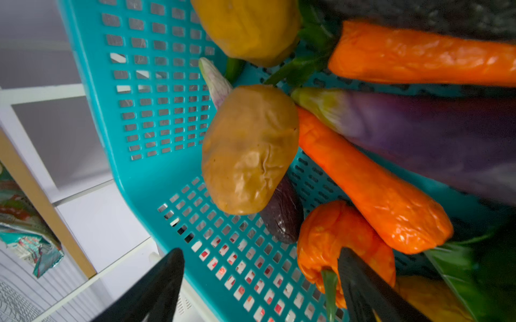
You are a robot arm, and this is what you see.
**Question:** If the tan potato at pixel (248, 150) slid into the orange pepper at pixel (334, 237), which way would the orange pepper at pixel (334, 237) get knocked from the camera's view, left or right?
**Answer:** right

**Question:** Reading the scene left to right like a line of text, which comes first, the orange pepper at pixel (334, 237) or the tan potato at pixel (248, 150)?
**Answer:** the tan potato

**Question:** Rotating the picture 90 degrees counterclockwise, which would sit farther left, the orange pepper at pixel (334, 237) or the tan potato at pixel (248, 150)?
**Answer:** the tan potato

